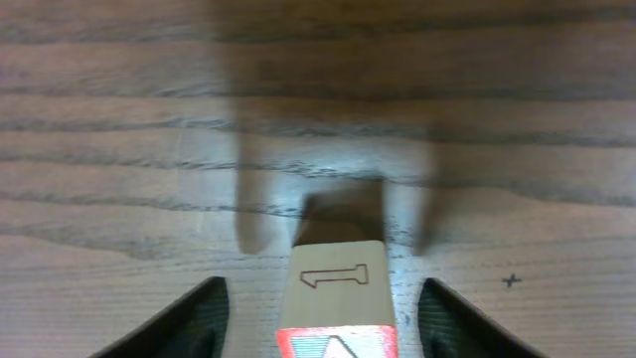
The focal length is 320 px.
Prompt: How much lateral travel brings the tool tip in line with the block?
Response: Roughly 0.5 centimetres to the right for the block.

